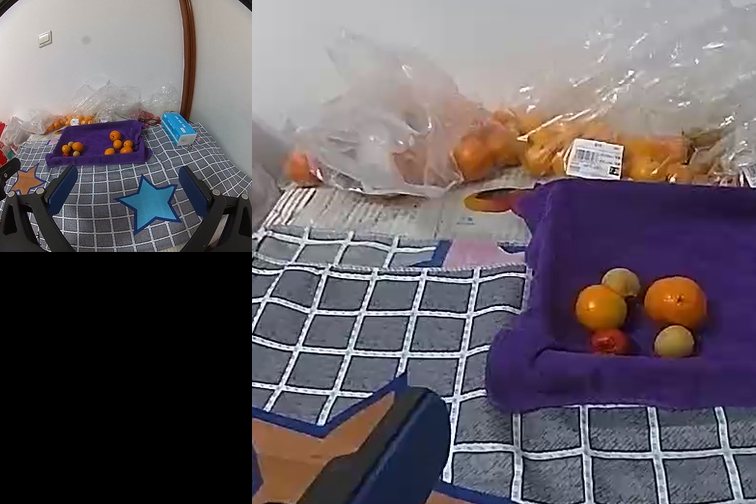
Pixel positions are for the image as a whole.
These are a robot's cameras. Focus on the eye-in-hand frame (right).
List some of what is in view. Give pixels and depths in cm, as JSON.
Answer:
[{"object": "small red fruit", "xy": [606, 342], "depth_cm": 37.1}, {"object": "purple towel", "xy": [747, 234], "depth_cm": 47.3}]

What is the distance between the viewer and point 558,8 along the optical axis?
0.570 meters

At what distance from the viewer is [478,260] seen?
0.478 meters

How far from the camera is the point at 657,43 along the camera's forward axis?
20.14 inches

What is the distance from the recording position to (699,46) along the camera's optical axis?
52.0cm

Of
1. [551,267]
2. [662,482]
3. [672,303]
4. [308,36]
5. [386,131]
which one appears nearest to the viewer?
[662,482]

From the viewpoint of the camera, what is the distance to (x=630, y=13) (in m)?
0.494

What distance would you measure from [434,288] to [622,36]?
10.97 inches

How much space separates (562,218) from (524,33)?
23.8 centimetres

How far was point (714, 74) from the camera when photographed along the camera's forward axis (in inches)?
20.58

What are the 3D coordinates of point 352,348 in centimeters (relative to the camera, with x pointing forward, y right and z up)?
(41.2, -11.1, -6.7)

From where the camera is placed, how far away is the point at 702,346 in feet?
1.256

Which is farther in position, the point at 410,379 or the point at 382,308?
the point at 382,308

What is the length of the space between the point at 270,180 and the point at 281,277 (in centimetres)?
24.0

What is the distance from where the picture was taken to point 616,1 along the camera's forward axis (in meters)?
0.556

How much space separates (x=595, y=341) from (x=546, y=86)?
0.290 m

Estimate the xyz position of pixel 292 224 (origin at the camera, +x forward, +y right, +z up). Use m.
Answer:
(0.530, -0.200, 0.023)

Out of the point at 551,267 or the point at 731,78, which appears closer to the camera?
the point at 551,267
